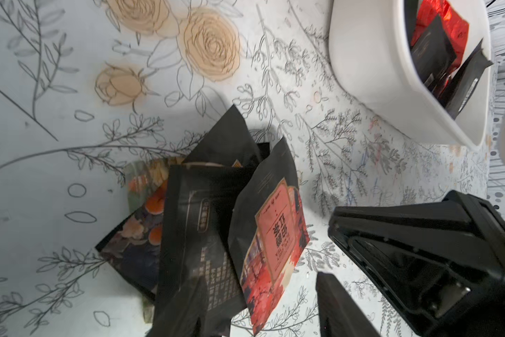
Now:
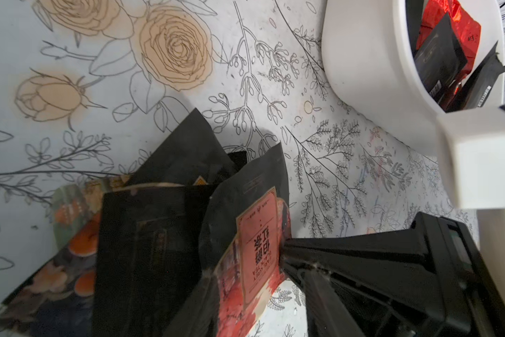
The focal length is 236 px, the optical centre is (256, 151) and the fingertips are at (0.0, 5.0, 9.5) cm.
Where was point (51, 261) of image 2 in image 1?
[132, 215]
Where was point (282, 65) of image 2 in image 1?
[296, 60]
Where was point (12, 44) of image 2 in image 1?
[92, 42]
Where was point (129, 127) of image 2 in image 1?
[177, 111]
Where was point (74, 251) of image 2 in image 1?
[149, 209]
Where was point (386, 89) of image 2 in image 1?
[386, 81]
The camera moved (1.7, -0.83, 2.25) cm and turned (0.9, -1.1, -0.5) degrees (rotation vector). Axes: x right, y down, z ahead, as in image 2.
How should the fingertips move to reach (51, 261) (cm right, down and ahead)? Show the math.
Match in image 1: (132, 215)
Lens distortion: small
Without the rotation = (132, 215) rotated by (-0.9, 1.1, 0.5) degrees = (137, 217)
Shift in x = 137 − 51 = 86 px
Pixels from centre = 137 − 256 = -119 px
Depth = (focal length × move right − pixels from centre × move ahead) / shift = (236 × 1.7 − (-119) × 2.25) / 86 = (401.2 − (-267.75)) / 86 = 668.95 / 86 = 7.8 cm
Right of the camera ≈ -6.8 cm
Down from the camera ≈ 3.4 cm
Offset = (right, down, depth) − fingertips = (-6.8, 3.4, 7.8) − (0.0, 5.0, 9.5) = (-6.8, -1.6, -1.7) cm
If I closed now, would that point be between the fingertips? no
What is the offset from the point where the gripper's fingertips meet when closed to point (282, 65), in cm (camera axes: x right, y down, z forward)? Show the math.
Match in image 1: (296, 60)
Lens distortion: small
Without the rotation = (296, 60) rotated by (-0.9, 1.1, 0.5) degrees = (301, 64)
Shift in x = 301 − 282 = 19 px
Pixels from centre = 301 − 256 = 45 px
Depth = (focal length × move right − pixels from centre × move ahead) / shift = (236 × 1.7 − 45 × 2.25) / 19 = (401.2 − 101.25) / 19 = 299.95 / 19 = 15.8 cm
Right of the camera ≈ 1.7 cm
Down from the camera ≈ -5.4 cm
Offset = (right, down, depth) − fingertips = (1.7, -5.4, 15.8) − (0.0, 5.0, 9.5) = (1.7, -10.4, 6.3) cm
If I closed now, would that point be between the fingertips? no
